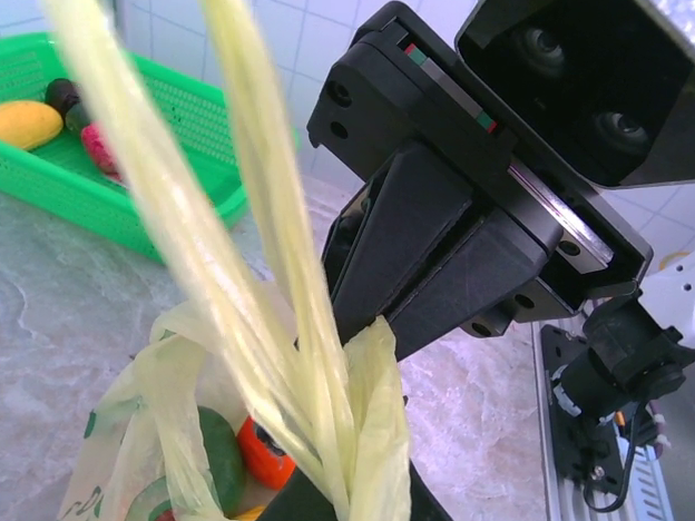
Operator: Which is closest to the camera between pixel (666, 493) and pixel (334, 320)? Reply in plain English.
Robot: Checking pixel (666, 493) against pixel (334, 320), the one with less depth is pixel (334, 320).
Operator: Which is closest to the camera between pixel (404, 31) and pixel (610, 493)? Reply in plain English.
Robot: Checking pixel (404, 31) against pixel (610, 493), the one with less depth is pixel (404, 31).
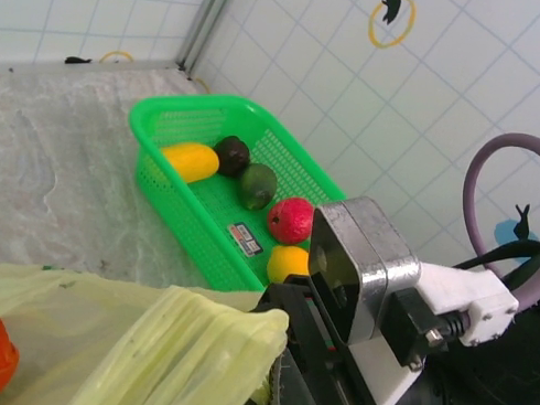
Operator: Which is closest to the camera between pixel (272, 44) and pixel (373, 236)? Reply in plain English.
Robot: Checking pixel (272, 44) against pixel (373, 236), the one with less depth is pixel (373, 236).
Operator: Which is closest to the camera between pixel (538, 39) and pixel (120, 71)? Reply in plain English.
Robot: Checking pixel (538, 39) against pixel (120, 71), the one with less depth is pixel (538, 39).
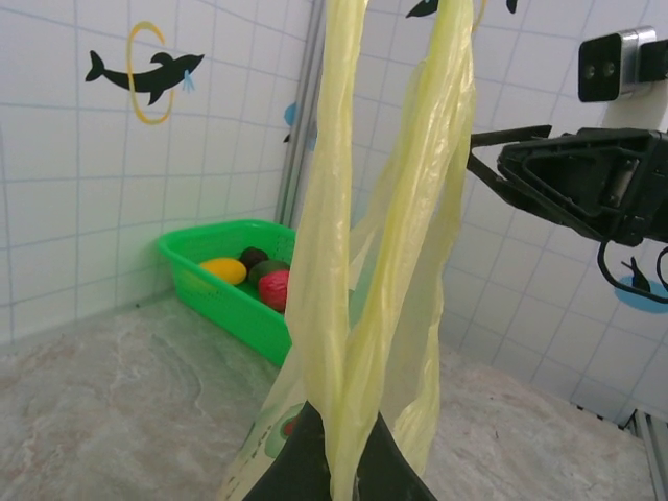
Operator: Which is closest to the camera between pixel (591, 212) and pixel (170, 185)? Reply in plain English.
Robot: Checking pixel (591, 212) against pixel (170, 185), the one with less depth is pixel (591, 212).
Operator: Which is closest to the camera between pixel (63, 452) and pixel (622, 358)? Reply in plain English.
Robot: Checking pixel (63, 452) against pixel (622, 358), the one with less depth is pixel (63, 452).
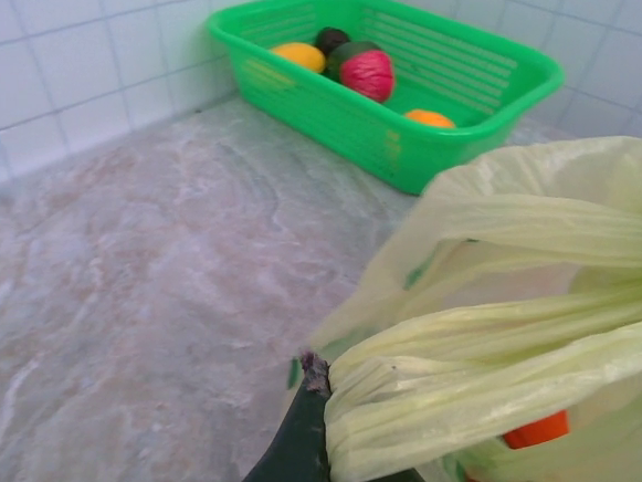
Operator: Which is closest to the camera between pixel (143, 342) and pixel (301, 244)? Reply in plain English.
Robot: Checking pixel (143, 342) against pixel (301, 244), the one with less depth is pixel (143, 342).
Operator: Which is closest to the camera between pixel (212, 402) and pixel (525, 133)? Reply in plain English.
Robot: Checking pixel (212, 402) against pixel (525, 133), the one with less depth is pixel (212, 402).
